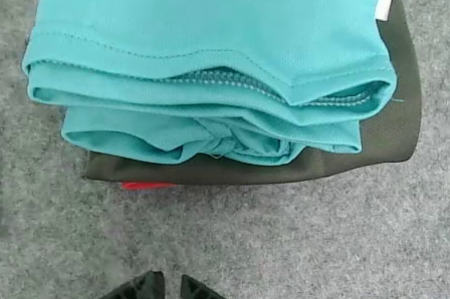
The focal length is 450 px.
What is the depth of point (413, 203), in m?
0.26
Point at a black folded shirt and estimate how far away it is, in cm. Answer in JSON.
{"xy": [391, 137], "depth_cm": 20.7}
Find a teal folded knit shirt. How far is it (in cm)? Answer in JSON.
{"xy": [217, 30], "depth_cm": 18.0}
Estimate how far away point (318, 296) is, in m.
0.24
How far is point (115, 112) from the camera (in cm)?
18.6
